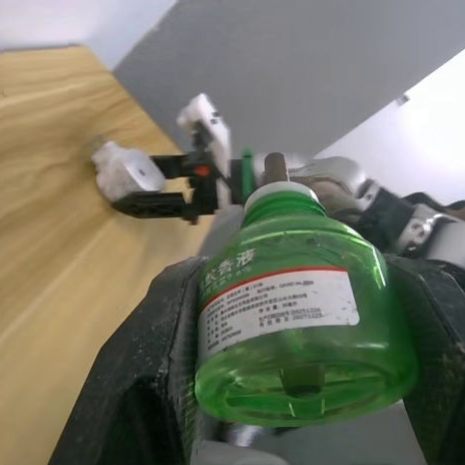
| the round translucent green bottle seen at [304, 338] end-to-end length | 6 cm. |
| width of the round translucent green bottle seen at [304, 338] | 4 cm. |
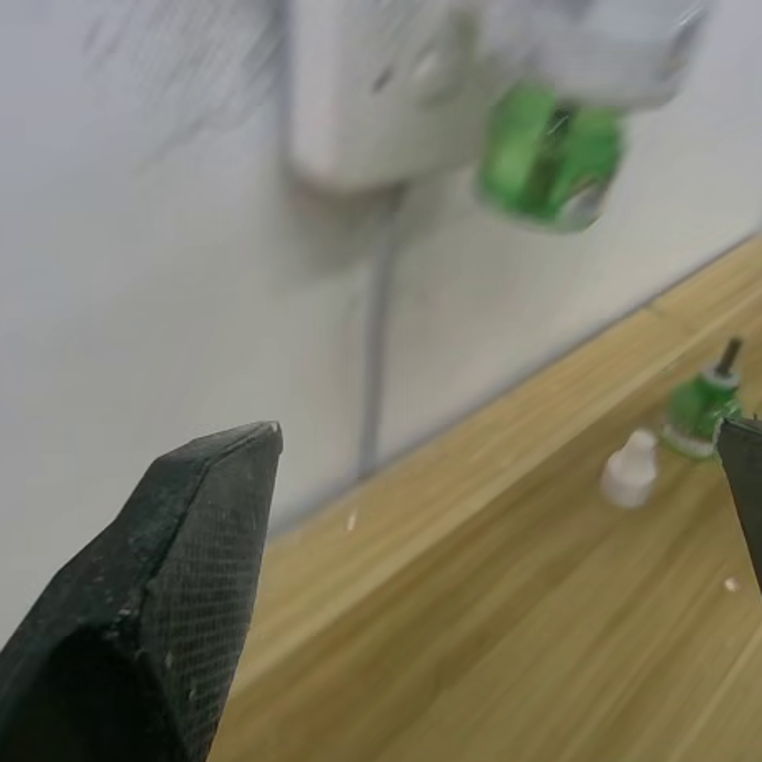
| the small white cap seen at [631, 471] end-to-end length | 4 cm. |
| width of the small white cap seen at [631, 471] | 3 cm. |
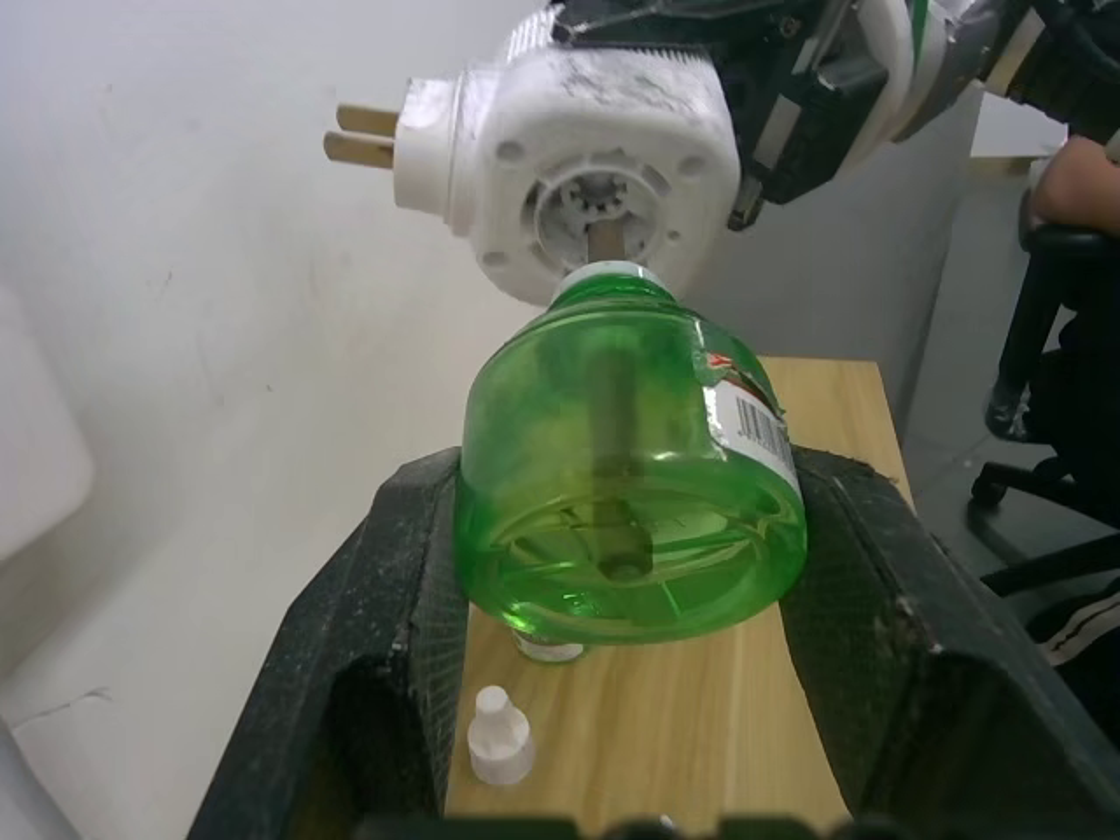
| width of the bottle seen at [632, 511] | 4 cm. |
